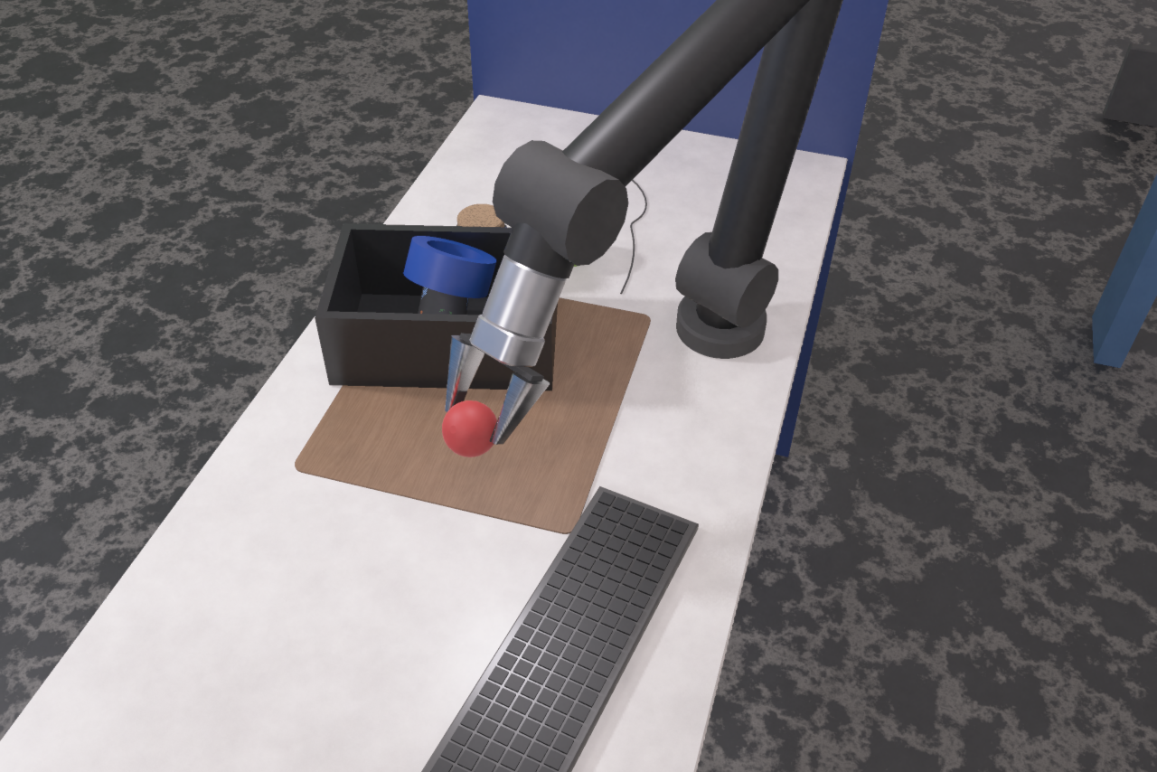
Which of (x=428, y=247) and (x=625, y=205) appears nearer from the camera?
(x=625, y=205)

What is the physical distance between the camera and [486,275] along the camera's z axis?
1438mm

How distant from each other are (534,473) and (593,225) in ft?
1.240

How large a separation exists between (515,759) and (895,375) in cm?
177.5

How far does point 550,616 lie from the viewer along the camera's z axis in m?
1.190

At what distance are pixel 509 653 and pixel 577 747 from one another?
0.422ft

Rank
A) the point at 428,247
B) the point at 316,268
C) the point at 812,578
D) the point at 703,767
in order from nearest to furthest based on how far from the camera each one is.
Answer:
1. the point at 428,247
2. the point at 703,767
3. the point at 812,578
4. the point at 316,268

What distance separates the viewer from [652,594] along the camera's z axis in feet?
3.985

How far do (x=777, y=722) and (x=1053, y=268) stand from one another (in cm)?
159.7

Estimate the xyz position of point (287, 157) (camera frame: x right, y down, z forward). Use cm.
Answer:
(-86.4, -67.8, 323.4)

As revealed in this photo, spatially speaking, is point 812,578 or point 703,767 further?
point 812,578

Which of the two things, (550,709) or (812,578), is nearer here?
(550,709)

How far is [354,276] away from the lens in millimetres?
1541

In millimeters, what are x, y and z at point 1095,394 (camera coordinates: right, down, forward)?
(1214, 20, 2558)

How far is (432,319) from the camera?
4.514ft

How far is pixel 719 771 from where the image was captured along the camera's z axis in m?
1.889

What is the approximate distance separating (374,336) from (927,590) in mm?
1310

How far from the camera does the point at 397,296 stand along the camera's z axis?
1.589 m

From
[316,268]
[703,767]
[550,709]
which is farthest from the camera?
[316,268]

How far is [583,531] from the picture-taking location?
127.3 centimetres

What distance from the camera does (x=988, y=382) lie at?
258.2 centimetres

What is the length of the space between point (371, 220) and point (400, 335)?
1707mm

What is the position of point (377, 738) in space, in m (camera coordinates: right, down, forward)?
(-0.204, 0.357, 1.105)
